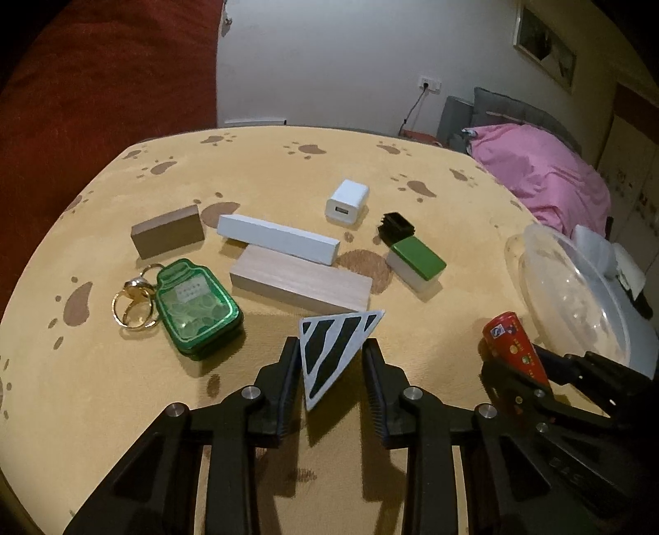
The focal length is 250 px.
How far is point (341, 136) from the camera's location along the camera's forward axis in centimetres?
40.1

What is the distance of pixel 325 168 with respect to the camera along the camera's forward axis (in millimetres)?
297

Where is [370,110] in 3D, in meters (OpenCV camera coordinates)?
(0.260, -1.118, 1.393)

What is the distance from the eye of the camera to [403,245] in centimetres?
18.8

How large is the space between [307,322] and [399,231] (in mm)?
122

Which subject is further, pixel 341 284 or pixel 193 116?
pixel 193 116

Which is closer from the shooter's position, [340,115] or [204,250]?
[204,250]

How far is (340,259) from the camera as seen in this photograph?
19.5 cm

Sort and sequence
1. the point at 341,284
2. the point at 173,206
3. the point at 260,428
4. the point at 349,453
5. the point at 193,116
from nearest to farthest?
1. the point at 260,428
2. the point at 349,453
3. the point at 341,284
4. the point at 173,206
5. the point at 193,116

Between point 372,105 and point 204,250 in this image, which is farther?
point 372,105

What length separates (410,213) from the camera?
256 mm

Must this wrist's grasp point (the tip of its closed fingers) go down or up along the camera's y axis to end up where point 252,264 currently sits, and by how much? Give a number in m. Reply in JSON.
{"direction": "up", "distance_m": 0.045}

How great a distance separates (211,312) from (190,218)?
0.09 m

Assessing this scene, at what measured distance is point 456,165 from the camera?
0.41 metres

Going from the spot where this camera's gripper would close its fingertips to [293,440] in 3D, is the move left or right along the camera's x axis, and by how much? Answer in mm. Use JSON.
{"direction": "left", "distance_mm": 18}

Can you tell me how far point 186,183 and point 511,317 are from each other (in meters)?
0.34

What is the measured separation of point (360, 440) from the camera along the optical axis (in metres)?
0.11

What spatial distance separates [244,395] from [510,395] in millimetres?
142

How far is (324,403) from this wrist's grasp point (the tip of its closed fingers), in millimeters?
32

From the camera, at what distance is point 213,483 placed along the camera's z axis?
0.131ft

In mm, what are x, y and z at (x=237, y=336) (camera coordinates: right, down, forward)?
(-55, 34, 141)

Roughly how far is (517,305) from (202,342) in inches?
9.92

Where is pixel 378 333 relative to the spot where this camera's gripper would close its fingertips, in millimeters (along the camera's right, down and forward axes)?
(30, -1, 26)

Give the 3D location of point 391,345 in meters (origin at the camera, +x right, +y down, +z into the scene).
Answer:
(0.038, 0.041, 0.152)

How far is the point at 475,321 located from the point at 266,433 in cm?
17.2

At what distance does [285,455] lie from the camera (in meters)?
0.10

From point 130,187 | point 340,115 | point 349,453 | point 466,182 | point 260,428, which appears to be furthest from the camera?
point 340,115
